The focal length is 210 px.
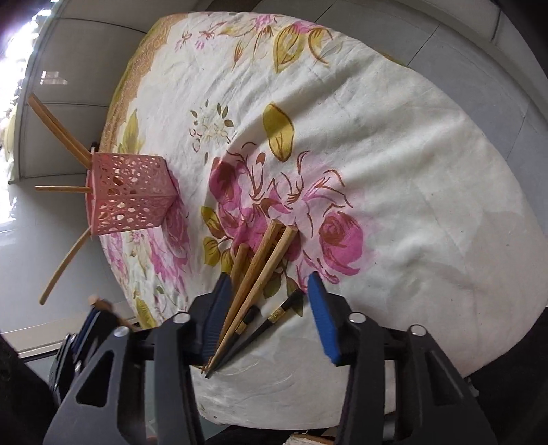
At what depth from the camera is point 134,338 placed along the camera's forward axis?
6.4 cm

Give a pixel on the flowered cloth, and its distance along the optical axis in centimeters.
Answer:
(394, 164), 10.5 centimeters

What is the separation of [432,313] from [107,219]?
30.0 cm

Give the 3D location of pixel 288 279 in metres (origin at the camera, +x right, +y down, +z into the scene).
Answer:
(0.014, 0.041, 0.158)

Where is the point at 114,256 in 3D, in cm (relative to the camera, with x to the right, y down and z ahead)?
(-38.9, 7.5, 42.0)

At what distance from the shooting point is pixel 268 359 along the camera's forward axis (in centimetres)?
18.0

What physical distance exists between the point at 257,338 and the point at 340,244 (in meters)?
0.124

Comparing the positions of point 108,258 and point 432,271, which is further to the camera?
point 108,258

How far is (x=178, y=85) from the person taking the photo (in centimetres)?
21.7

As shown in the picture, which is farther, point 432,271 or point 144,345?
point 432,271

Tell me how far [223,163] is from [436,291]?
18.6 centimetres

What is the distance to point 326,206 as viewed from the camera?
0.135 metres

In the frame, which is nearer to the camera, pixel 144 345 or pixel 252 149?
pixel 144 345

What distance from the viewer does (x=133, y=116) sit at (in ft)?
0.988

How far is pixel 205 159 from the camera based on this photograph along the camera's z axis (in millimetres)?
197

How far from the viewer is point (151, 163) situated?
8.86 inches

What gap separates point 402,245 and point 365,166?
0.053m

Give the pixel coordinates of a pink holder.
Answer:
(130, 195)

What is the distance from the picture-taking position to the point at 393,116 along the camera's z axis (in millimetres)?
99
